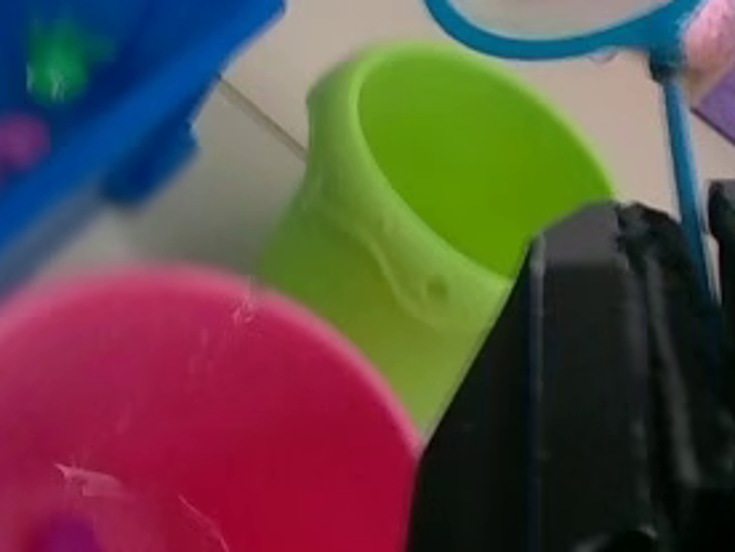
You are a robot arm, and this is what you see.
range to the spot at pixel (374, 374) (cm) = 24.4
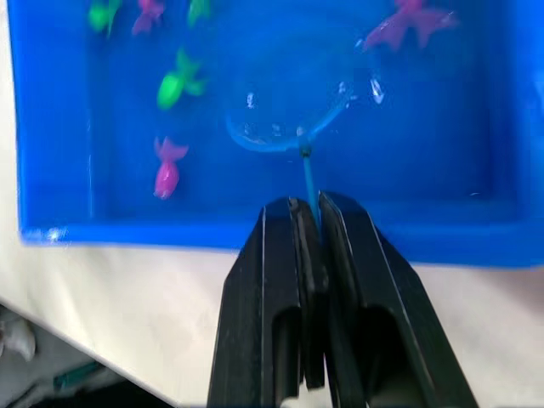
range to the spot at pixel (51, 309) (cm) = 31.4
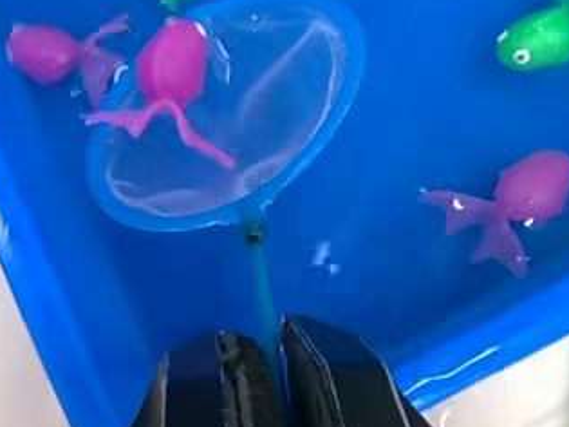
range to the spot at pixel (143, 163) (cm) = 17.1
